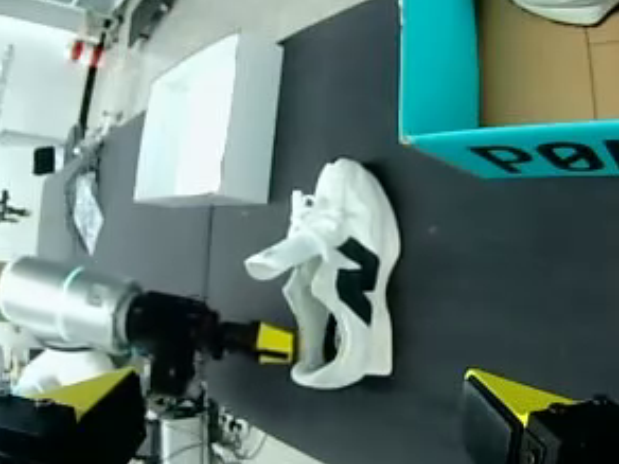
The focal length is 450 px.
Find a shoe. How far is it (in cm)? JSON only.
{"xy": [340, 248], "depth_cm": 53.4}
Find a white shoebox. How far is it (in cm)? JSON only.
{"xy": [208, 128], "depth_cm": 92.7}
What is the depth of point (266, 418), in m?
0.71
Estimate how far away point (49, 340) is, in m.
0.50
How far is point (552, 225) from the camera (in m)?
0.41
